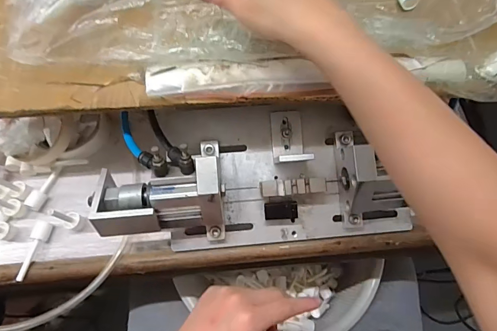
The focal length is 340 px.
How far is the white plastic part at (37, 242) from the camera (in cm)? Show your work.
Edge pixels: (46, 221), (16, 282)
Physical size ≈ 7.8 cm
Size in the image = sqrt((46 - 16)^2 + (282 - 221)^2) = 68 px
Depth = focal length * physical size / size in the image = 340 * 7.8 / 68 = 39.0 cm
